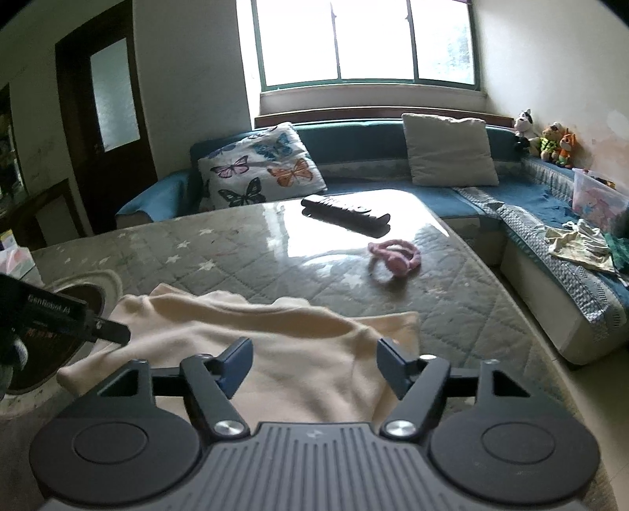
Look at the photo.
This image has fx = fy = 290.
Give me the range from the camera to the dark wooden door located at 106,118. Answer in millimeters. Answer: 1841 mm
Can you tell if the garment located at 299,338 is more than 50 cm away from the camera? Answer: no
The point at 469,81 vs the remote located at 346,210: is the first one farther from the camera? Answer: yes
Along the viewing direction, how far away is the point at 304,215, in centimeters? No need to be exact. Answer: 48 cm
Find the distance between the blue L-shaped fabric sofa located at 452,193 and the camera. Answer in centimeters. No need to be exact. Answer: 144 cm
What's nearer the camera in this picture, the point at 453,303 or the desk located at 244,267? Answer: the point at 453,303
